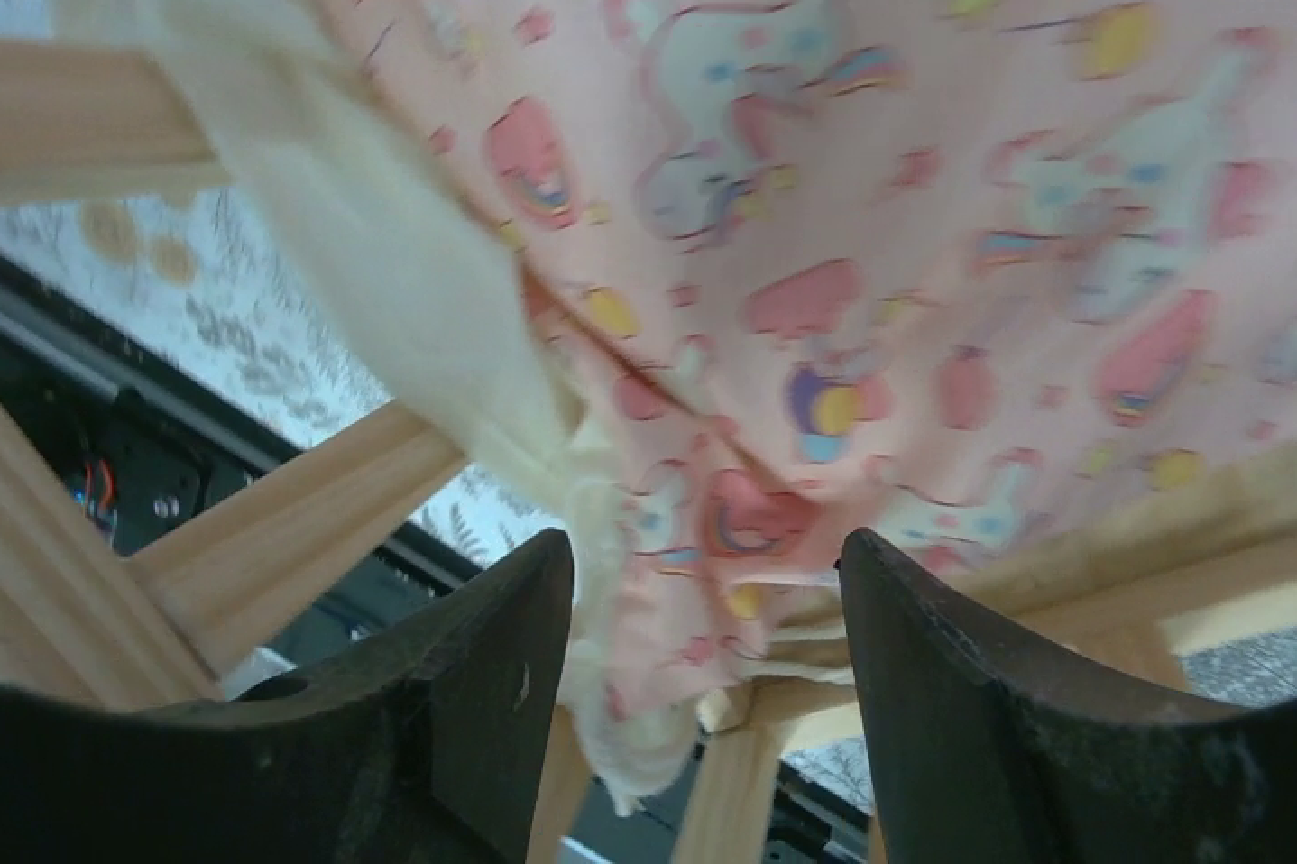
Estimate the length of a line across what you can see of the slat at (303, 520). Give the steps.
True size ≈ 2.6 cm
Edge pixels: (267, 475), (345, 573)
Size in pixels = √((345 - 267)² + (573 - 475)²) = 125 px
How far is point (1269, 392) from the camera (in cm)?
19.3
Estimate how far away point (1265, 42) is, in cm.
14.7
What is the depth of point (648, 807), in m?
0.498
